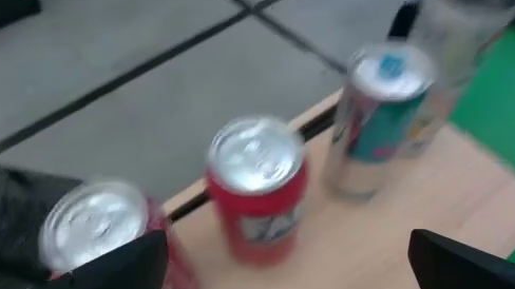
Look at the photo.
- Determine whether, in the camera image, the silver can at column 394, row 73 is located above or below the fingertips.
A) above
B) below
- A) above
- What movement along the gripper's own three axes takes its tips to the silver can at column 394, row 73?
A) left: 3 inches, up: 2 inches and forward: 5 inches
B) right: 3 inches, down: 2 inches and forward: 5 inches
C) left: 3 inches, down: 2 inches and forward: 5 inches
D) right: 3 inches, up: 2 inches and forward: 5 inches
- D) right: 3 inches, up: 2 inches and forward: 5 inches
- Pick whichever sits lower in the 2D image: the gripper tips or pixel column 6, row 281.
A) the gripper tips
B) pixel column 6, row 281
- B) pixel column 6, row 281
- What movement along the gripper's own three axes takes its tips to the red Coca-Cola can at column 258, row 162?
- left: 0 inches, up: 0 inches and forward: 3 inches
